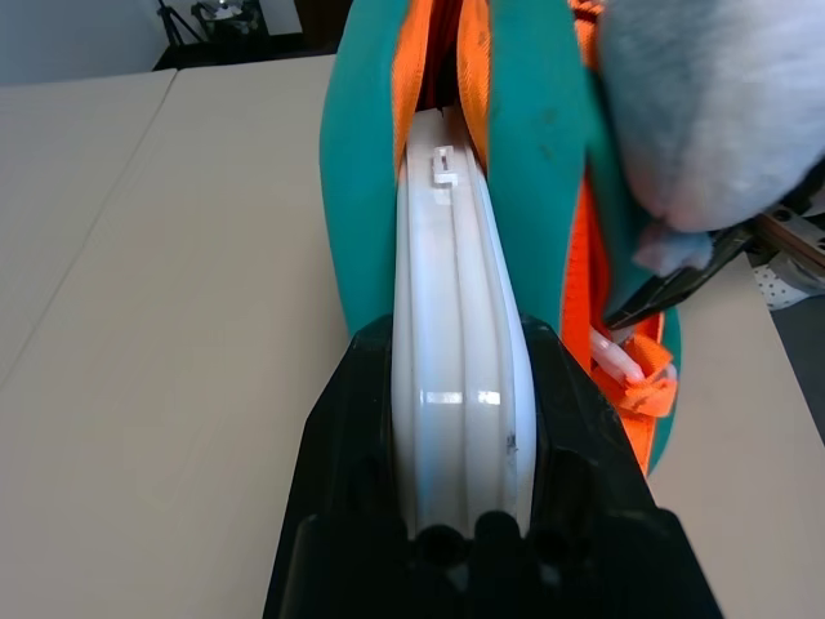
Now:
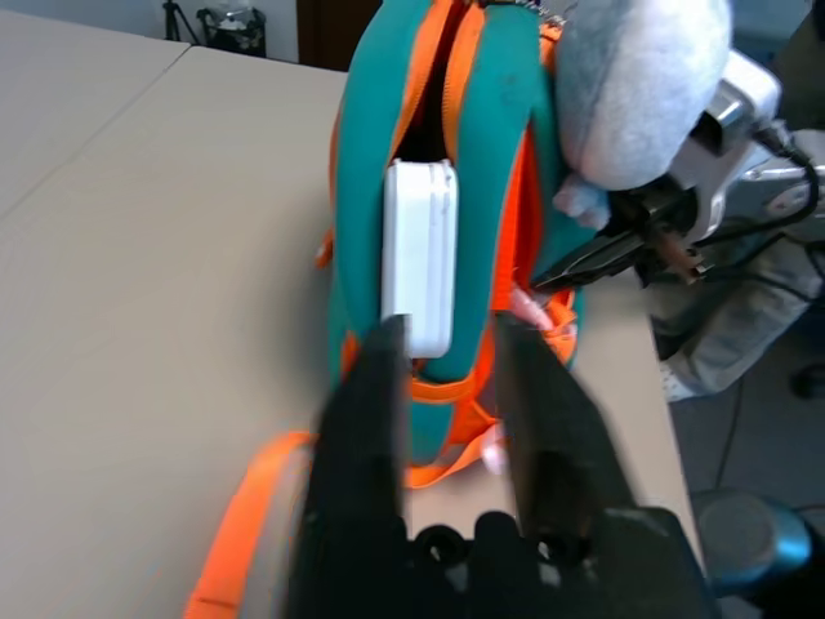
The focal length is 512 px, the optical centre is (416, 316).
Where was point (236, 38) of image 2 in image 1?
[235, 24]
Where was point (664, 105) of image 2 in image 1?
[798, 130]
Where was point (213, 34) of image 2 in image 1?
[212, 27]
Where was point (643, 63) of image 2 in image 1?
[759, 86]
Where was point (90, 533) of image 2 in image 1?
out of view
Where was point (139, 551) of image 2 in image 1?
out of view
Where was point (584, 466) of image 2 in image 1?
on the gripper
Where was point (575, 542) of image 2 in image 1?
on the gripper
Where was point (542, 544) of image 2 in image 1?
on the gripper
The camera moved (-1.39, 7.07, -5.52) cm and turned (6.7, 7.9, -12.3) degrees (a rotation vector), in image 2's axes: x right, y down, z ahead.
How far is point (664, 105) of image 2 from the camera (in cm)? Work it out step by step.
In image 1: (798, 130)
Lens distortion: small
Without the rotation = (798, 130) rotated by (-6.7, -7.9, 12.3) degrees = (711, 276)
Shift in y = 276 - 105 = 171 px
Pixels from centre = 276 - 316 = -40 px
Depth = (focal length * move down - pixels from centre * move ahead) / shift = (512 * 7.07 - (-40) * (-5.52)) / 171 = (3619.84 - 220.8) / 171 = 3399.04 / 171 = 19.9 cm
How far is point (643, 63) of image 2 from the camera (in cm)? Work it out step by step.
In image 1: (759, 86)
Lens distortion: small
Without the rotation = (759, 86) rotated by (-6.7, -7.9, 12.3) degrees = (685, 230)
Shift in y = 230 - 63 = 167 px
Pixels from centre = 230 - 316 = -86 px
Depth = (focal length * move down - pixels from centre * move ahead) / shift = (512 * 7.07 - (-86) * (-5.52)) / 167 = (3619.84 - 474.72) / 167 = 3145.12 / 167 = 18.8 cm
